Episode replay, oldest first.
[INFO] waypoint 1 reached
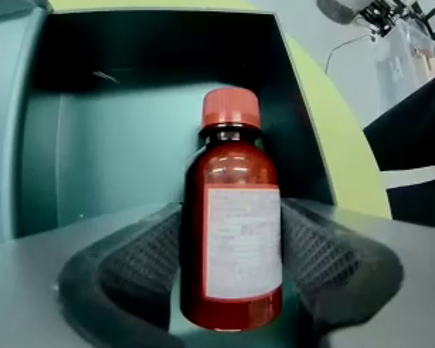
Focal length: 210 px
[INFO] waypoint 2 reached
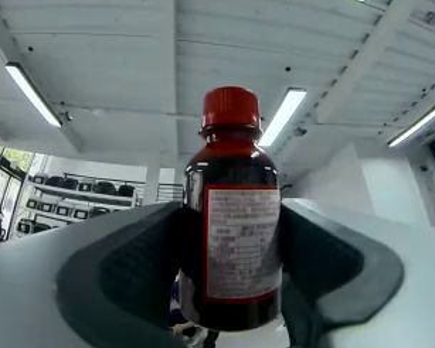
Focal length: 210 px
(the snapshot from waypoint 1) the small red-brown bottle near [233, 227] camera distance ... 11 cm.
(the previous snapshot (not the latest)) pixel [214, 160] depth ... 11 cm.
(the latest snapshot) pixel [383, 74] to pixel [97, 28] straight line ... 327 cm.
